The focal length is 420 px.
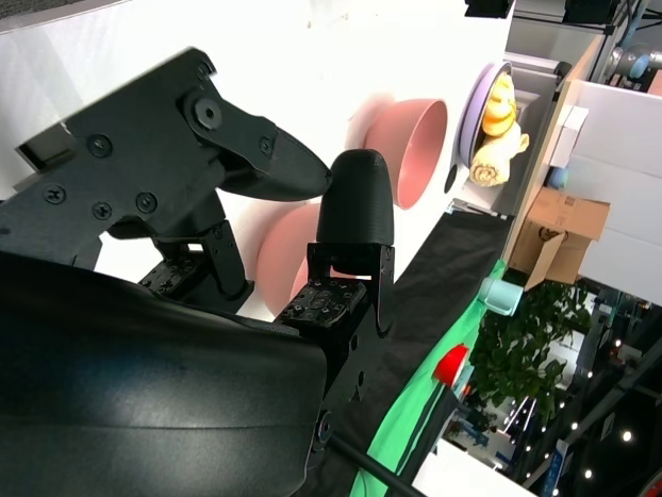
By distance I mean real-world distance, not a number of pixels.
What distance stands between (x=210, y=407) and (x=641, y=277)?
2593 mm

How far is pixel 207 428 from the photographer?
66 mm

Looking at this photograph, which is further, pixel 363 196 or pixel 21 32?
pixel 21 32

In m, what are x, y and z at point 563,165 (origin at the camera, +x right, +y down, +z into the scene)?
(1.043, -0.372, 1.861)

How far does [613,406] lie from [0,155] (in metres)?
6.171

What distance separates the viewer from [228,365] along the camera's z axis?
0.070 metres

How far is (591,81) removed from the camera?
6.693ft

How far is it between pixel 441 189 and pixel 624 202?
1.667 metres

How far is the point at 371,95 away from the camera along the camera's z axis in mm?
413

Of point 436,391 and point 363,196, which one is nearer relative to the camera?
point 363,196

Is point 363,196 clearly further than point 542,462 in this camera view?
No

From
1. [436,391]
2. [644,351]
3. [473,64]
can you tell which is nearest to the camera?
[473,64]

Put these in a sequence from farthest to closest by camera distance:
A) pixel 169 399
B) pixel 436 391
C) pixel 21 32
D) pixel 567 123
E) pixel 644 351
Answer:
pixel 644 351
pixel 567 123
pixel 436 391
pixel 21 32
pixel 169 399

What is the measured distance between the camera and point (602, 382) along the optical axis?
194.24 inches

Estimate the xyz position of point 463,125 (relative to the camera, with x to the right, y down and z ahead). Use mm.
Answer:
(207, -193, 653)

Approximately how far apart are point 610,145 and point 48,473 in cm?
222.3

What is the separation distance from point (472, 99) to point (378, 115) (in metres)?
0.278

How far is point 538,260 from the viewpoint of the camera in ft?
6.233

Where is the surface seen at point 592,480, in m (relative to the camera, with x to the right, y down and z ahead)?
(3.168, 2.816, 4.962)

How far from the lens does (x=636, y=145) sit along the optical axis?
69.34 inches

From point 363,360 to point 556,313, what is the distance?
13.398 ft

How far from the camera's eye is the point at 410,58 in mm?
449

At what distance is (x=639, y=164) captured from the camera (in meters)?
1.792
